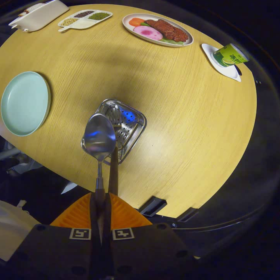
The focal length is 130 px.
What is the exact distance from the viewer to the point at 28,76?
206 mm

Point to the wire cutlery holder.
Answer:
(131, 124)

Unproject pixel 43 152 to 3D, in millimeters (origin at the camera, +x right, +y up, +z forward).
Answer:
(-262, -38, 278)

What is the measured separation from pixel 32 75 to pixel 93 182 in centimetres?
38.9

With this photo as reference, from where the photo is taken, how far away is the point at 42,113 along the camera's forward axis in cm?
24.9

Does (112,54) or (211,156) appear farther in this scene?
(211,156)

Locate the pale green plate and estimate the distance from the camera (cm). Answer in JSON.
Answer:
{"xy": [25, 103], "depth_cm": 23.6}

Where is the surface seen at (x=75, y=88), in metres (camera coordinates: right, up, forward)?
(-0.145, 0.144, 0.253)

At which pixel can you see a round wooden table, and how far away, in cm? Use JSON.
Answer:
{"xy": [180, 128], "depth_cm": 29.6}

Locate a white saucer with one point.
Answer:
(209, 51)

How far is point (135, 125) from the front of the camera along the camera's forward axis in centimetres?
27.4

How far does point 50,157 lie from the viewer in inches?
11.15

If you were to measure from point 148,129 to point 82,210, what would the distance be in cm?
23.3

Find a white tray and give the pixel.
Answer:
(40,15)

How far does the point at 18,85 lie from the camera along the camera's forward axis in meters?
0.21

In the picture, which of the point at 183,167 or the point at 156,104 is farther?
the point at 183,167

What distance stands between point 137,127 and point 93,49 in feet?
0.85

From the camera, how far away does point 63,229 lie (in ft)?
0.17

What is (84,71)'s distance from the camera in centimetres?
24.6

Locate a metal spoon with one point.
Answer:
(98, 136)

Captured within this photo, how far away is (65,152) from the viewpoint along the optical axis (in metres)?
0.28

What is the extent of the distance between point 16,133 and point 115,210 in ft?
1.24
